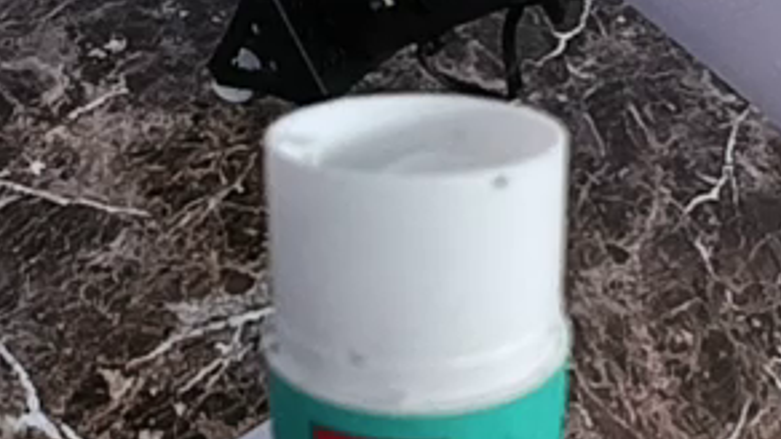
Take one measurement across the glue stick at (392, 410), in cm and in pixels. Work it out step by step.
Real size ~ 2.2 cm
Edges: (271, 410), (563, 410)
Apparent size = 563 - 271 = 292 px
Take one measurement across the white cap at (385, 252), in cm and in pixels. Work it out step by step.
Real size ~ 2.0 cm
Edges: (271, 252), (563, 252)
Apparent size = 563 - 271 = 292 px
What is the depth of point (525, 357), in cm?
6.1
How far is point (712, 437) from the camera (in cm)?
48.3
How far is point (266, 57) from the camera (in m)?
0.488
